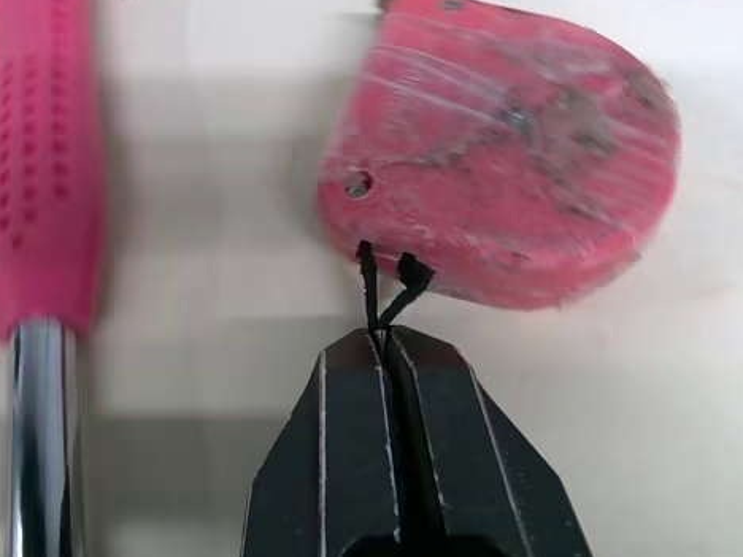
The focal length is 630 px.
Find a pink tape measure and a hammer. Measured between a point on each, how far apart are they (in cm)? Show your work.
Pink tape measure: at (508, 172), depth: about 9.7 cm
Hammer: at (42, 172), depth: about 10.8 cm
Gap in the image plane: about 7.7 cm
Depth gap = 10.8 - 9.7 = 1.1 cm
Distance = sqrt(gap in the image plane^2 + depth gap^2) = sqrt(7.7^2 + 1.1^2) = 7.8 cm
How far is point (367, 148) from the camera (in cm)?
10.1
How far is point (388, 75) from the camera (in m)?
0.107
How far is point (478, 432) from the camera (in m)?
0.067
